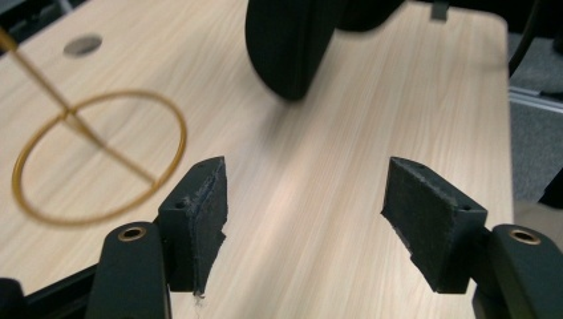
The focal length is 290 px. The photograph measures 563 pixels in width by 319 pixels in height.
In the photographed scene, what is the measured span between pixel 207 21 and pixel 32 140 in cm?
26.5

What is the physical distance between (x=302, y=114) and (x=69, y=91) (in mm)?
280

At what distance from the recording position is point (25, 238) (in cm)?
23.4

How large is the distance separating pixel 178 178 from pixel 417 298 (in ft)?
0.699

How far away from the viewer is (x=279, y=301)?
0.658 ft

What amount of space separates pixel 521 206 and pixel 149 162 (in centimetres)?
40.0

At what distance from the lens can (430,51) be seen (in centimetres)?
35.5

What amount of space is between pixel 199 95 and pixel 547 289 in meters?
0.324

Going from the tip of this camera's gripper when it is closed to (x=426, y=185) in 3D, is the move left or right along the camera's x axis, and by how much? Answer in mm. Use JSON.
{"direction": "right", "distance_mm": 30}

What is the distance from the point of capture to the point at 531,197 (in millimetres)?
973

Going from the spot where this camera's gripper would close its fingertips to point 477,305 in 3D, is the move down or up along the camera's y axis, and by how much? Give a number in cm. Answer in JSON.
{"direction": "down", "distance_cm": 2.8}

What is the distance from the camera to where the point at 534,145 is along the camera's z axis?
3.603ft

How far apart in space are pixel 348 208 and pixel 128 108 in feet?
0.851

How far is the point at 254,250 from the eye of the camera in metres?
0.222

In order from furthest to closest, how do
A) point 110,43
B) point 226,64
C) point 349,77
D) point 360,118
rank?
point 110,43 → point 226,64 → point 349,77 → point 360,118

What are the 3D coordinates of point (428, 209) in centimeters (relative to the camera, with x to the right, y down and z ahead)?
(4.1, 1.4, 7.9)

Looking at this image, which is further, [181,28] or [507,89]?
[181,28]

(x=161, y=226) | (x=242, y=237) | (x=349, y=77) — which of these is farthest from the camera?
(x=349, y=77)

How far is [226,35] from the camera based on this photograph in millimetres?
396

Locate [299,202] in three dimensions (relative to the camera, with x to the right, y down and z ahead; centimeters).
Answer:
(1.6, 3.7, 24.3)

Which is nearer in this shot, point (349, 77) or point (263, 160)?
point (263, 160)

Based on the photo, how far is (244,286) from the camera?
0.207m

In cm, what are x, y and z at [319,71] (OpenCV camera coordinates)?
(4.7, -10.5, 34.2)

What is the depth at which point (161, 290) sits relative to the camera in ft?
0.165

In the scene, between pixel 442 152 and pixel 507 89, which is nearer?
pixel 442 152

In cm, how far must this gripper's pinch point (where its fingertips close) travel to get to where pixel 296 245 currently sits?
12.5

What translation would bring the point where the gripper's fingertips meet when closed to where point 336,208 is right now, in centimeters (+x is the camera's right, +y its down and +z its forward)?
(3.6, 3.4, 12.7)
